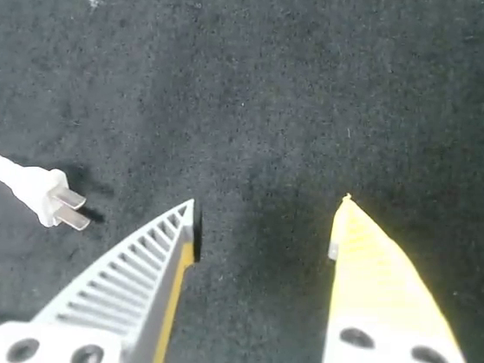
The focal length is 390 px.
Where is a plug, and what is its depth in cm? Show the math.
Pixel: (40, 188)
Endpoints: (26, 203), (58, 169)
Apparent size = √((58 − 26)² + (203 − 169)²) = 47 px
Real size ≈ 1.9 cm
Depth = focal length × real size ÷ apparent size = 390 × 1.9 ÷ 47 = 15.8 cm
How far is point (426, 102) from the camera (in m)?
0.161
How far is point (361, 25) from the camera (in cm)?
16.7
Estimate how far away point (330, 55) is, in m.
0.167
